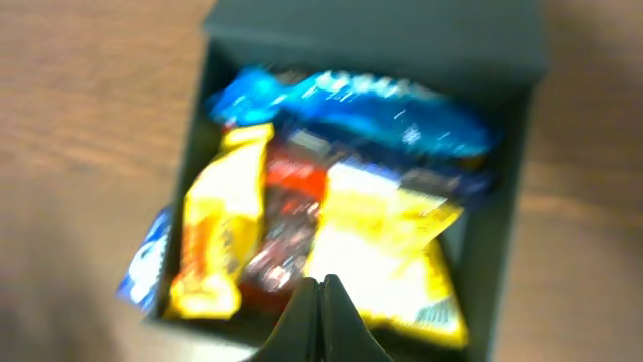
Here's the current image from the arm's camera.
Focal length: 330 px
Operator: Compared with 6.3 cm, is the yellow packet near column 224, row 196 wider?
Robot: No
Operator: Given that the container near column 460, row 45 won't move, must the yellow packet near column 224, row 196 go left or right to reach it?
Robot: right
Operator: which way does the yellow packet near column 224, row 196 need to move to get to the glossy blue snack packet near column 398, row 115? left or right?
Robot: right
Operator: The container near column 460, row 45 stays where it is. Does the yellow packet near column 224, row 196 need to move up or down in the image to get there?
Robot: up
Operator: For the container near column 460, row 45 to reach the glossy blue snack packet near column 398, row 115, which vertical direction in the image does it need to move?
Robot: down
